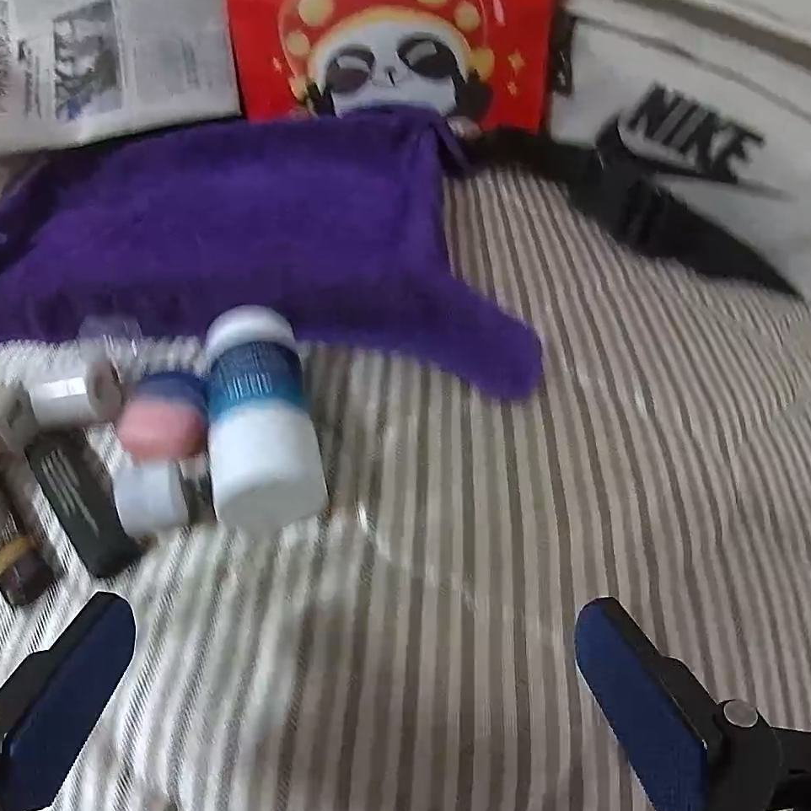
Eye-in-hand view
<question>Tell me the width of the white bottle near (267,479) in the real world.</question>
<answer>0.032 meters.</answer>
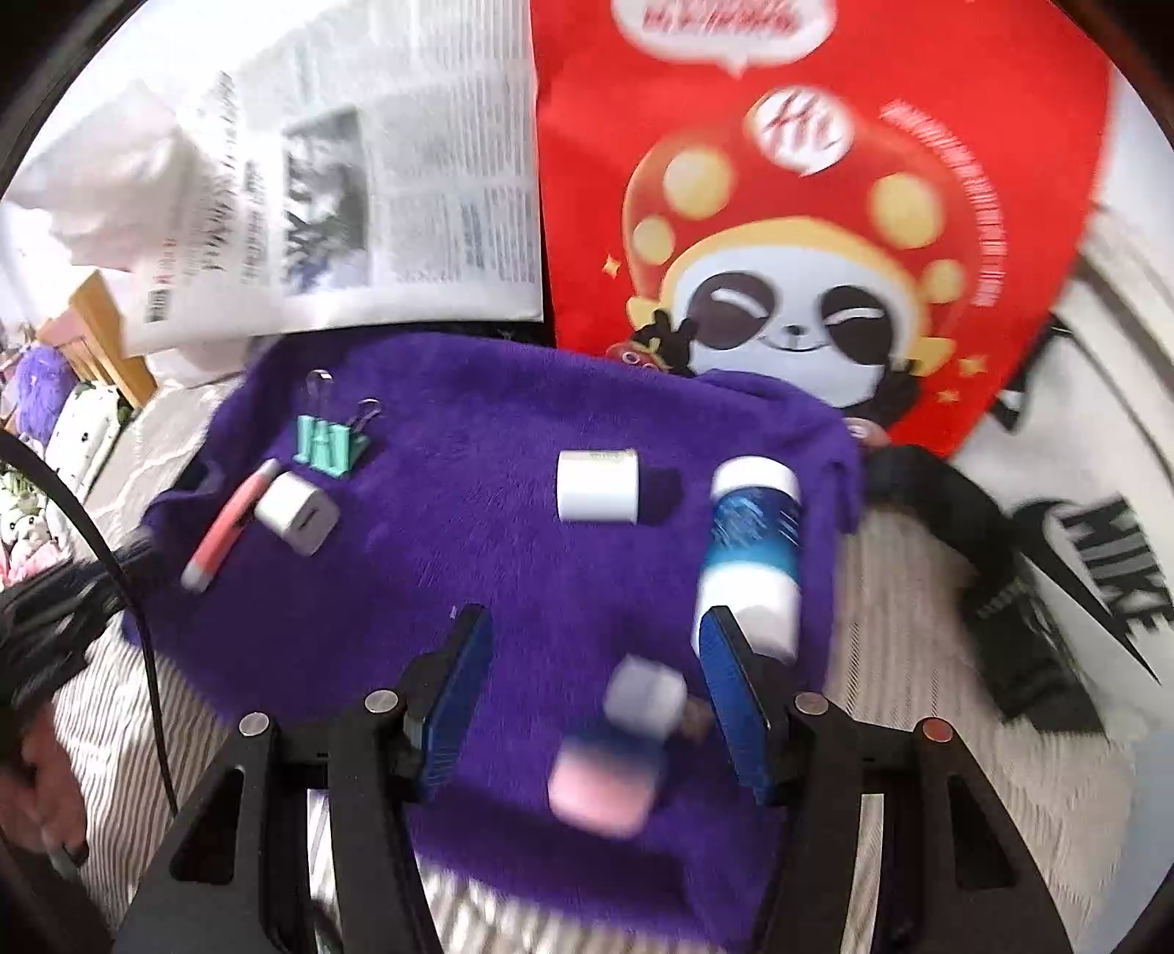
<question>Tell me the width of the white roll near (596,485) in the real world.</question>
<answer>0.032 meters.</answer>
